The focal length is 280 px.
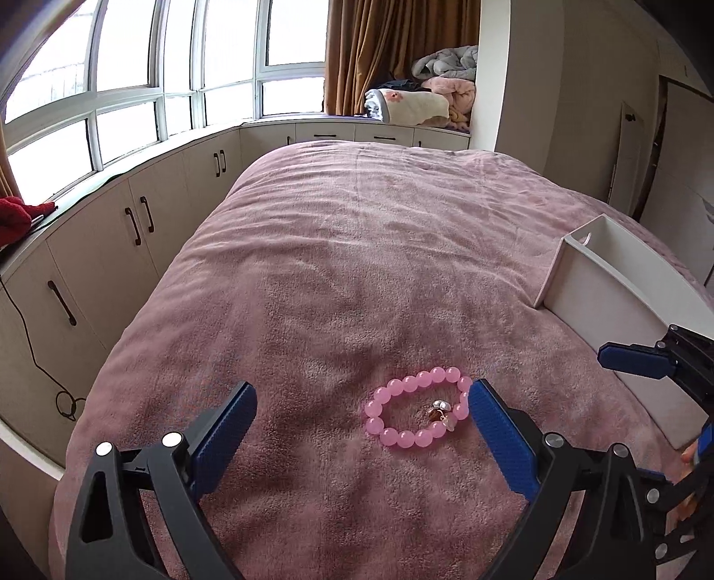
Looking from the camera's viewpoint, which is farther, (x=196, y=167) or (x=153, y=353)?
(x=196, y=167)

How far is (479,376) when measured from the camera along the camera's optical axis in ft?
0.644

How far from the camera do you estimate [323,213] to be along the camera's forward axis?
36.2 centimetres

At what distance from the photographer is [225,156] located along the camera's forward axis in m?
1.171

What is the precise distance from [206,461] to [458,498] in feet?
0.472

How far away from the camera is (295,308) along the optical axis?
22.8cm

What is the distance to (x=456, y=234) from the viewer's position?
34.7 centimetres

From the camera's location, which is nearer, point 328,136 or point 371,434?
point 371,434

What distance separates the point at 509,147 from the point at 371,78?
1043 mm

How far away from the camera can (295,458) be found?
0.465ft

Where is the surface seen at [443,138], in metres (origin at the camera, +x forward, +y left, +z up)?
(1.414, -0.522, 1.051)

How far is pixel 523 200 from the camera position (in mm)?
478

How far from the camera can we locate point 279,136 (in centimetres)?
135.9

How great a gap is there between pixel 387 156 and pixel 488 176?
10.09 inches

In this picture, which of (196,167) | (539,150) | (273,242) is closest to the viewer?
(273,242)

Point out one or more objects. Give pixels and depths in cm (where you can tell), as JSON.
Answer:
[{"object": "pink bedspread", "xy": [358, 267], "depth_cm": 27.1}, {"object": "pink bead bracelet", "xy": [417, 406]}]

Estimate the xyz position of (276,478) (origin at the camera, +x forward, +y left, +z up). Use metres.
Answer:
(0.131, 0.048, -0.098)

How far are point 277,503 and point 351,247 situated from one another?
25.0 cm
